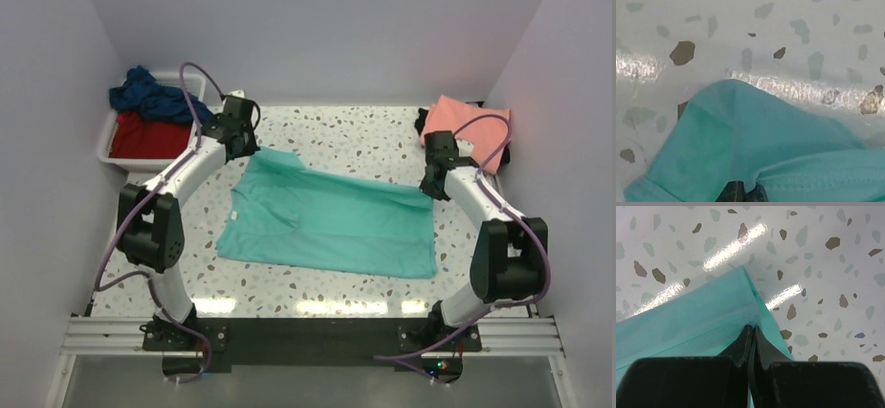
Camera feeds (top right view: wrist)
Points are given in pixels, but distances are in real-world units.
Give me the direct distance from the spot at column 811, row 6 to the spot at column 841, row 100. 7.0 cm
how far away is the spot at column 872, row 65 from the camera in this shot 29.1 cm
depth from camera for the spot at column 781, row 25 28.4 cm
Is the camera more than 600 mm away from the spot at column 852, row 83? Nope
